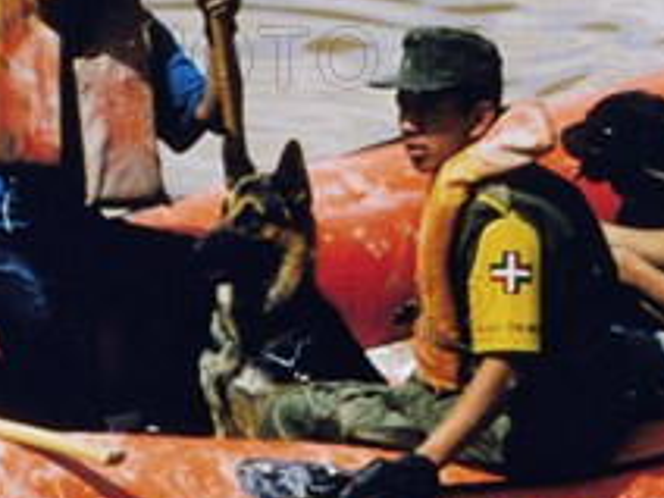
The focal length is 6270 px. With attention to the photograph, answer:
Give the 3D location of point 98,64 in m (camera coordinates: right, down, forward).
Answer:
(-0.53, -0.42, 14.31)

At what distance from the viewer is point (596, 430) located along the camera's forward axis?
1347 centimetres

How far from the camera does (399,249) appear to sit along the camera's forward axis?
15.9 meters

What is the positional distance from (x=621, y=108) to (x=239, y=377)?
118cm

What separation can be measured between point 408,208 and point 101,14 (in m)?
1.77

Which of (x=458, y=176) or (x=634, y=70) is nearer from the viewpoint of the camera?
(x=458, y=176)

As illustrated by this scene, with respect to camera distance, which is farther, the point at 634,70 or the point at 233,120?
the point at 634,70

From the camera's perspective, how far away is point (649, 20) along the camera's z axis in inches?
853

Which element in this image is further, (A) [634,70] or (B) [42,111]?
(A) [634,70]

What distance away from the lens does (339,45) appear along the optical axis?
68.6 ft

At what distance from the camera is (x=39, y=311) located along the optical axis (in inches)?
551

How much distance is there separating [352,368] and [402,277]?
5.96 ft

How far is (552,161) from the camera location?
16401 millimetres

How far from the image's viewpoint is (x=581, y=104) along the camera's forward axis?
54.4ft

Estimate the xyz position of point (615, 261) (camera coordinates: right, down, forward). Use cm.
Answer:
(62, 3, 1365)

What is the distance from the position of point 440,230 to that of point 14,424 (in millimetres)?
995

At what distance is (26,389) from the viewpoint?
14.2 metres

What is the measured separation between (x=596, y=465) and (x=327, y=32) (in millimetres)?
7670

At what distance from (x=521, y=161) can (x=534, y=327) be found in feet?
1.11

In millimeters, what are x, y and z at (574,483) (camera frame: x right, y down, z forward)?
(521, 504, 13477)

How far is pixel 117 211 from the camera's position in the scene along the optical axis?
15.6m
